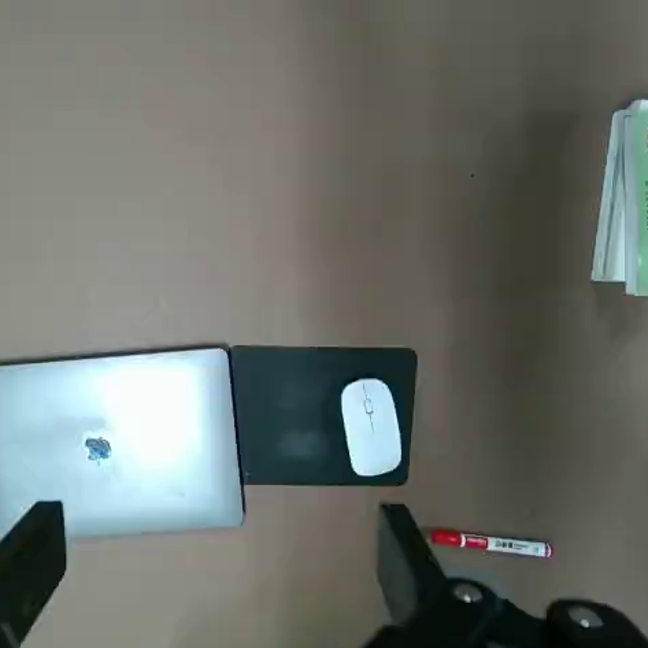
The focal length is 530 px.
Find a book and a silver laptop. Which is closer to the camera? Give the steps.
Book: pixel (641, 240), depth ≈ 51.7 cm
Silver laptop: pixel (123, 439), depth ≈ 59.1 cm
Compare the depths: 51.7 < 59.1
Answer: book
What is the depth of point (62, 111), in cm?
53.8
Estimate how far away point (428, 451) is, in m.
0.61
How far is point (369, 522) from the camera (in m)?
0.62
